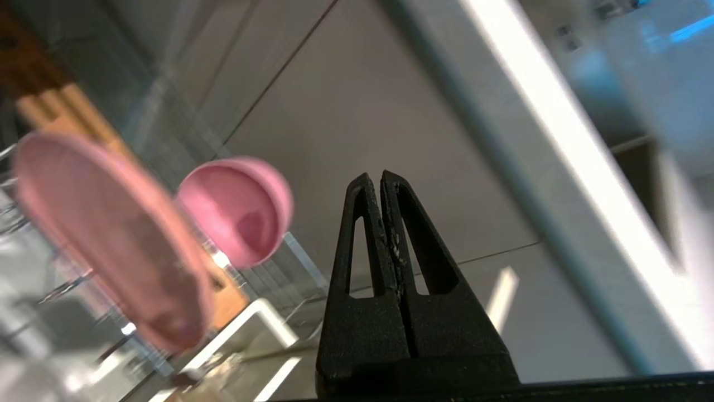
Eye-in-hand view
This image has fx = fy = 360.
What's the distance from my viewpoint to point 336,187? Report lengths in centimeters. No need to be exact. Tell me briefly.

Point 336,187 is at a depth of 48 cm.

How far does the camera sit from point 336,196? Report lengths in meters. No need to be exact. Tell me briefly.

The camera sees point 336,196 at a depth of 0.49 m.

